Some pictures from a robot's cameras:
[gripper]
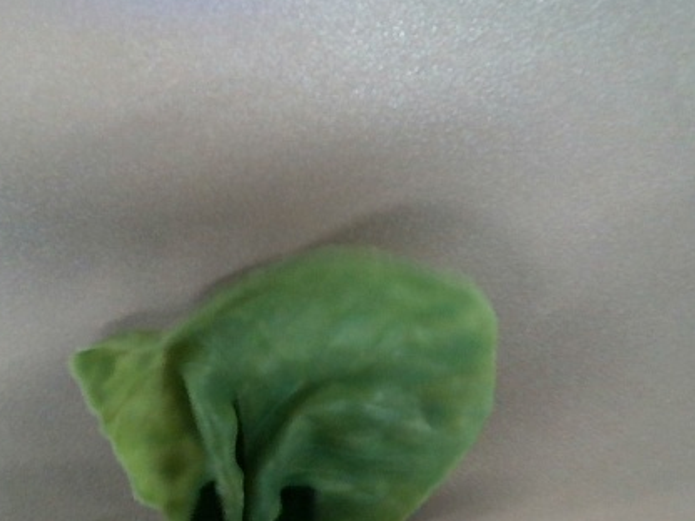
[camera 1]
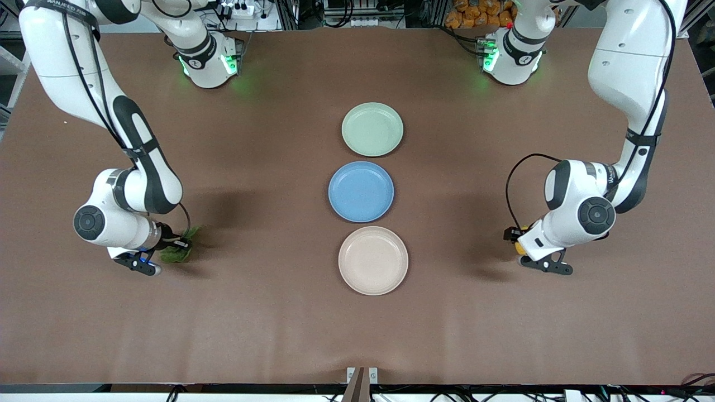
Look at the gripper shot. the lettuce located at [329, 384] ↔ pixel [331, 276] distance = 2.3 centimeters
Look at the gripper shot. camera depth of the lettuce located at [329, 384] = 13.4 centimeters
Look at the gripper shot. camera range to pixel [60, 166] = 13.5 centimeters
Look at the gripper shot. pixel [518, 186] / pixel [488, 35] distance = 3.1 centimeters
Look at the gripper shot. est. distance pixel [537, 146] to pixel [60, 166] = 10.1 centimeters
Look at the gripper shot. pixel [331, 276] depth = 13.1 centimeters
